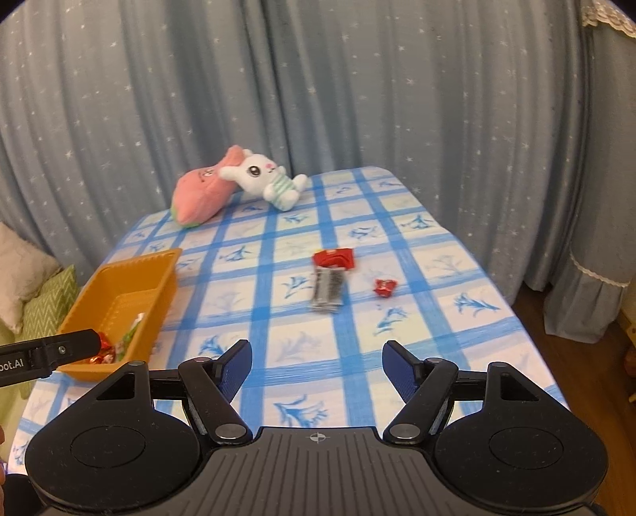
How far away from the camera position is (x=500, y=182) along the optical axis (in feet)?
3.101

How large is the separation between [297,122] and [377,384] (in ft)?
2.462

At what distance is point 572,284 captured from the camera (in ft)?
3.012

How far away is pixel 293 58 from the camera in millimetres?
670

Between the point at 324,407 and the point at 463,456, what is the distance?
264mm

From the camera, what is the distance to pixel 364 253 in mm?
490

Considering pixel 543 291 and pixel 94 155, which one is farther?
pixel 543 291

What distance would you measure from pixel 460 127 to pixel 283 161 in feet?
2.040

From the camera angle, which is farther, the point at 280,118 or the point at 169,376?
the point at 280,118

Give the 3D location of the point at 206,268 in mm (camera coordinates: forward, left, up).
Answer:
(535, 207, 13)

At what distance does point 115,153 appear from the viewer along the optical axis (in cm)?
75.9

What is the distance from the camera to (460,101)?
79.5 cm

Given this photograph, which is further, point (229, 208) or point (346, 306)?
point (229, 208)

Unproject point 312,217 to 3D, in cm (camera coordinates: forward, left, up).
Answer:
(62.4, 0.9, 12.1)

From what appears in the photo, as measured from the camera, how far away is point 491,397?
64mm

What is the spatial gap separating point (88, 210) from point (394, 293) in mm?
1076

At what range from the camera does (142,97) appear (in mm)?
677

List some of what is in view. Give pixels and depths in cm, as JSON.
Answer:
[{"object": "white bunny plush", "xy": [266, 178], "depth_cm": 62.0}, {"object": "small red candy", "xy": [384, 287], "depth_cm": 39.3}, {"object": "silver packet", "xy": [327, 287], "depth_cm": 41.0}, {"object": "red packet", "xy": [334, 257], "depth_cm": 45.7}, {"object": "orange tray", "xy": [119, 278], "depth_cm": 49.6}, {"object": "pink plush", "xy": [200, 190], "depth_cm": 63.5}]
